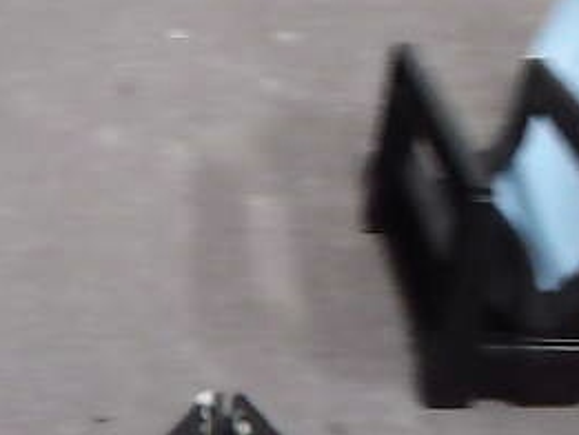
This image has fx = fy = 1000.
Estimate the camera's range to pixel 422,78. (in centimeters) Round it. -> 37 centimeters
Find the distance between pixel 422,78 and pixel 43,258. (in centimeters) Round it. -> 16 centimeters
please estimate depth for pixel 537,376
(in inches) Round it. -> 13 inches
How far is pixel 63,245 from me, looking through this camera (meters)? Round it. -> 0.39 meters
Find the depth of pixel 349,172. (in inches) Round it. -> 18 inches
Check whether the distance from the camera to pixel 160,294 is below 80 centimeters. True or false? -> true
